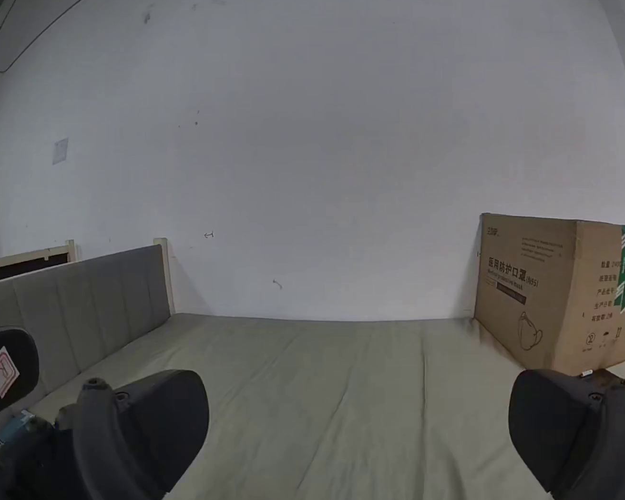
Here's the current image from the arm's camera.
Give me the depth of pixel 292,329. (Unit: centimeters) about 110.5 cm
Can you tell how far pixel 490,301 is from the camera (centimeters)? about 94.8 cm
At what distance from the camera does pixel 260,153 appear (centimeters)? about 115.5 cm
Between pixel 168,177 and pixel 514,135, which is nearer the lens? pixel 514,135
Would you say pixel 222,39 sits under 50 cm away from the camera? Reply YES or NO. NO
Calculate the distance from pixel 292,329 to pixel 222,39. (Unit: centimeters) about 147.8 cm
